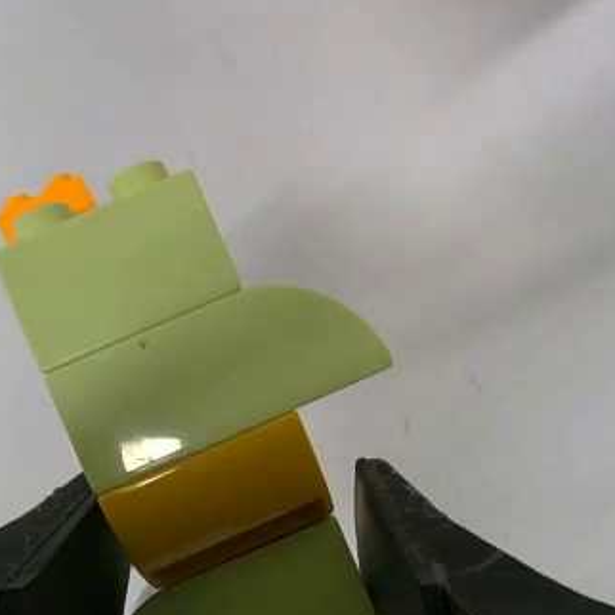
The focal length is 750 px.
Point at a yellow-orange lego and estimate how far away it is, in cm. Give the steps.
Pixel: (249, 489)
Edge pixels: (123, 544), (316, 462)
Size in the image = √((316 − 123)² + (544 − 462)²) = 210 px
Real size ≈ 3.2 cm
Distance from the camera = focal length × real size / size in the image = 750 × 3.2 / 210 = 11.4 cm
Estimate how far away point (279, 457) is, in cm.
11.4
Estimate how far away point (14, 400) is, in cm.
33.8
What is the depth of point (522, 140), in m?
0.191
